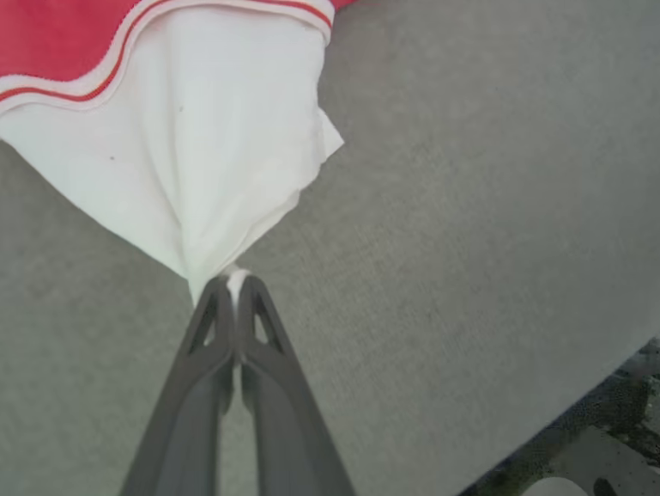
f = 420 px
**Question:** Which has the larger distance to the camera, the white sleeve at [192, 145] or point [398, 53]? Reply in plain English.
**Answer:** As for the white sleeve at [192, 145] and point [398, 53], the farther away is point [398, 53].

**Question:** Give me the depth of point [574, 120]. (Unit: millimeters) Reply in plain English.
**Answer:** The range from the camera to point [574, 120] is 277 millimeters.

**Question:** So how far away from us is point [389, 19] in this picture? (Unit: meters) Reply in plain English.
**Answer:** Measured from the camera, point [389, 19] is 0.250 meters away.

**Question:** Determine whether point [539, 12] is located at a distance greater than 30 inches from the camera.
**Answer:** Nope

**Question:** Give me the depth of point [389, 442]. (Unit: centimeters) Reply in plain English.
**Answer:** Point [389, 442] has a depth from the camera of 21.6 centimeters.

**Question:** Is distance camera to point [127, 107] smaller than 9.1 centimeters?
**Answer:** Nope

